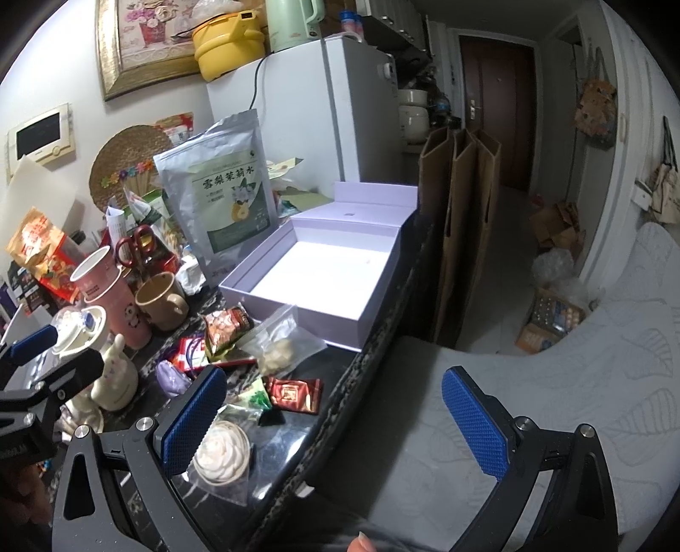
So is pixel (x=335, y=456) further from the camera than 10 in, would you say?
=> Yes.
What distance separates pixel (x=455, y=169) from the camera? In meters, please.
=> 0.503 m.
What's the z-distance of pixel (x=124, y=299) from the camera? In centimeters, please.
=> 31.4 cm.
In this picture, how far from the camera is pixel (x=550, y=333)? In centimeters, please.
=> 84.5 cm.
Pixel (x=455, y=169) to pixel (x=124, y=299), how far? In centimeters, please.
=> 69.5 cm.
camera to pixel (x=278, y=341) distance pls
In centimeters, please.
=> 28.8 cm.
